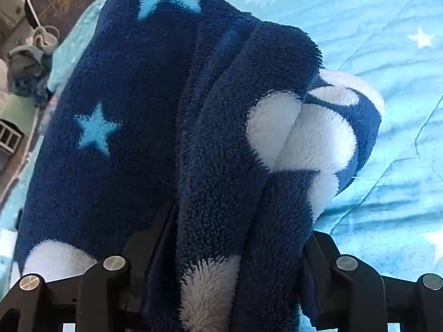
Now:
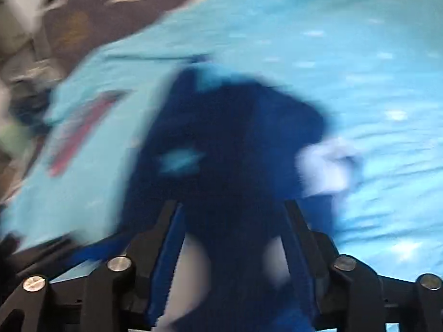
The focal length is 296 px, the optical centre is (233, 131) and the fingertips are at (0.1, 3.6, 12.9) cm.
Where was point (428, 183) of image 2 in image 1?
out of view
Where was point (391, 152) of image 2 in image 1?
[420, 89]
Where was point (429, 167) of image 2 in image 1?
out of view
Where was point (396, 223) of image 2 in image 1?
[433, 197]
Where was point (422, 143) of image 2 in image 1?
out of view
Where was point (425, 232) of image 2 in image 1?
out of view
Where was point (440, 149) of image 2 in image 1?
out of view
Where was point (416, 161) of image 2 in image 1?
out of view
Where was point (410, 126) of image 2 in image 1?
[441, 54]
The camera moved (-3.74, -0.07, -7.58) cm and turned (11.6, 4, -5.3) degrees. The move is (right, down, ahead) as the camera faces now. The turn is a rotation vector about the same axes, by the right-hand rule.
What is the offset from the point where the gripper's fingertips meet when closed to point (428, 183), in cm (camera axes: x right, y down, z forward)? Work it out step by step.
In image 1: out of view, so can't triangulate
Depth by eye ≈ 22.5 cm
Right of the camera ≈ 17.8 cm
Down from the camera ≈ 4.7 cm
From the fingertips = (right, down, depth) − fingertips = (17.8, 4.7, 22.5) − (0.1, 3.6, 12.9) = (17.7, 1.1, 9.6) cm
Between the fingers? no
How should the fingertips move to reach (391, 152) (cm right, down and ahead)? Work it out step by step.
In image 1: (420, 89)
Lens distortion: too large to triangulate
Depth by eye ≈ 26.5 cm
Right of the camera ≈ 15.9 cm
Down from the camera ≈ 2.0 cm
From the fingertips = (right, down, depth) − fingertips = (15.9, 2.0, 26.5) − (0.1, 3.6, 12.9) = (15.8, -1.6, 13.6) cm
Between the fingers? no
